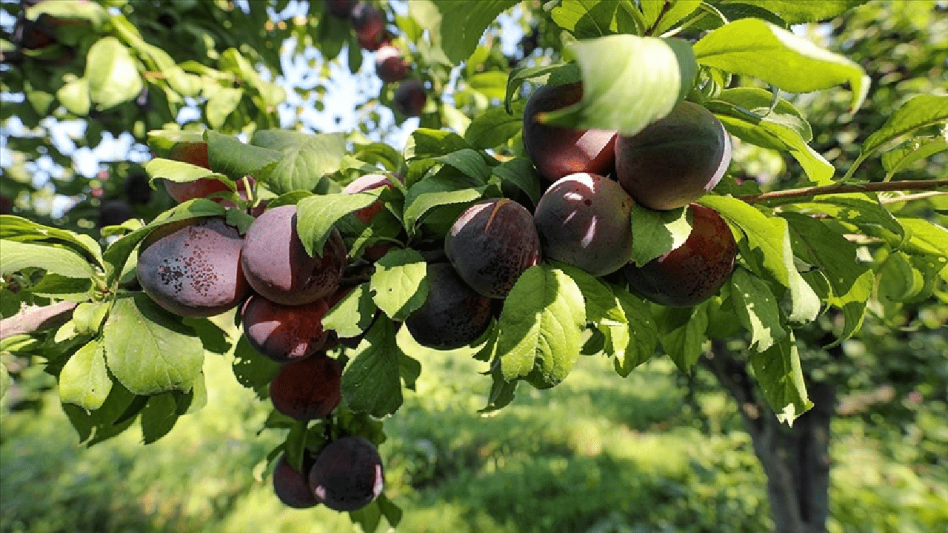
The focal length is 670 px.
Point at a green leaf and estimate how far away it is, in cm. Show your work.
Pixel: (779, 58)
Opposite edges: (698, 41), (869, 83)
Size in pixels = √((869 - 698)² + (83 - 41)²) = 176 px
Real size ≈ 6.1 cm
Distance from the camera = focal length · real size / size in pixels = 670 · 6.1 / 176 = 23.2 cm
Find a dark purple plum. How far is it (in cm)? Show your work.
Pixel: (688, 263)
Opposite edges: (646, 297), (730, 232)
Size in pixels = √((730 - 646)² + (297 - 232)²) = 106 px
Real size ≈ 4.9 cm
Distance from the camera = focal length · real size / size in pixels = 670 · 4.9 / 106 = 31.0 cm
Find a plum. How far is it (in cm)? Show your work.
Pixel: (673, 158)
Opposite edges: (622, 186), (724, 130)
Size in pixels = √((724 - 622)² + (186 - 130)²) = 116 px
Real size ≈ 4.7 cm
Distance from the camera = focal length · real size / size in pixels = 670 · 4.7 / 116 = 27.1 cm
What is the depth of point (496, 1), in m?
0.230
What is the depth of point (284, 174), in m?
0.340
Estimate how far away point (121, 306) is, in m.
0.330
